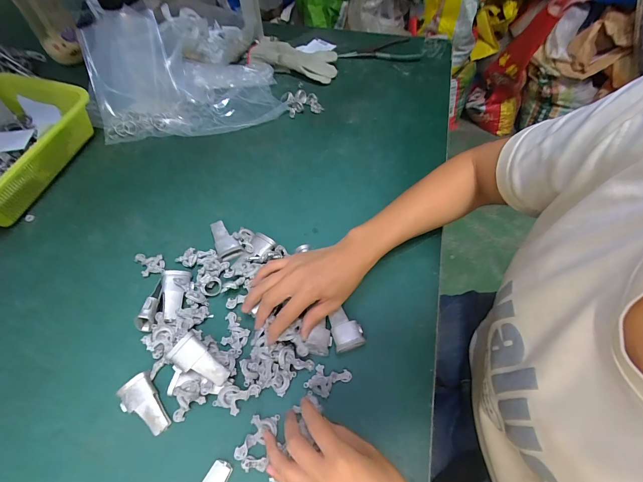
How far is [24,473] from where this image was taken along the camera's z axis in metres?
0.303

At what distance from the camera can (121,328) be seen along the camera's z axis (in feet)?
1.201

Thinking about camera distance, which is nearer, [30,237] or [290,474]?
[290,474]

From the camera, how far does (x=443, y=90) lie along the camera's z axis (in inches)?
22.92

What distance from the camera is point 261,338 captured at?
1.089 ft

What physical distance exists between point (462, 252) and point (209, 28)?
113.7 centimetres

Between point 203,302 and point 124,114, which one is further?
point 124,114

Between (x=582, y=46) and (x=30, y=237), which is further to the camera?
(x=582, y=46)

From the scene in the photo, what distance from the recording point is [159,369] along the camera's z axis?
0.341 m

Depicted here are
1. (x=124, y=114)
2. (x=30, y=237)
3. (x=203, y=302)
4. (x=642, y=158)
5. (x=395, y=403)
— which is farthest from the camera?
(x=124, y=114)

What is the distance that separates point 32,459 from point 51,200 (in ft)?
1.170

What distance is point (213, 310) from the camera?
1.241 feet

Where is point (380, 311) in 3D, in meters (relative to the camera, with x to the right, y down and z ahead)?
(0.073, 0.088, 0.371)

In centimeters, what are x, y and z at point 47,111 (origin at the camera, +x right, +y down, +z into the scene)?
(-47.9, -22.7, 52.5)

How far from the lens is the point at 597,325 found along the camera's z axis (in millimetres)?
195

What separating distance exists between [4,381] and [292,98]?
0.574 m

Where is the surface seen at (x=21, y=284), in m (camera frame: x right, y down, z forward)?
(-0.402, 0.058, 0.403)

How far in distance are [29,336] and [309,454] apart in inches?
14.62

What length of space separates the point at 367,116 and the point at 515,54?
3.680 feet

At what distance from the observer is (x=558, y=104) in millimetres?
1375

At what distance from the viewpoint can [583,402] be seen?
188 mm

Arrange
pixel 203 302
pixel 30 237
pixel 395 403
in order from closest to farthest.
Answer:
pixel 395 403, pixel 203 302, pixel 30 237

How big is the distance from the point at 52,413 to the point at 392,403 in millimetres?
372
